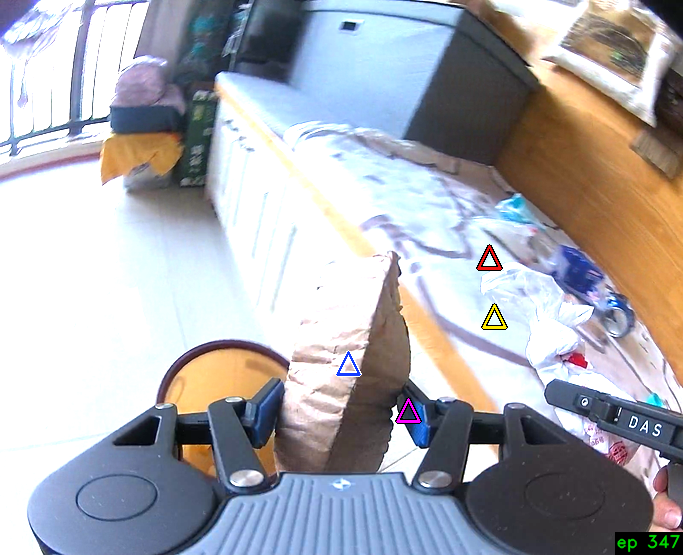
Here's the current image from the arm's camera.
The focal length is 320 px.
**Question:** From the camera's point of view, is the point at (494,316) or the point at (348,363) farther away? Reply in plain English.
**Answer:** The point at (494,316) is further away.

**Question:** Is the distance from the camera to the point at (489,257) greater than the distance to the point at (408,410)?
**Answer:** yep

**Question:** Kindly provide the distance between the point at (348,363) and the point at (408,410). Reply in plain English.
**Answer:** That's roughly 0.032 m.

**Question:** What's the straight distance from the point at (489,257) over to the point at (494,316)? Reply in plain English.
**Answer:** Approximately 0.131 m.

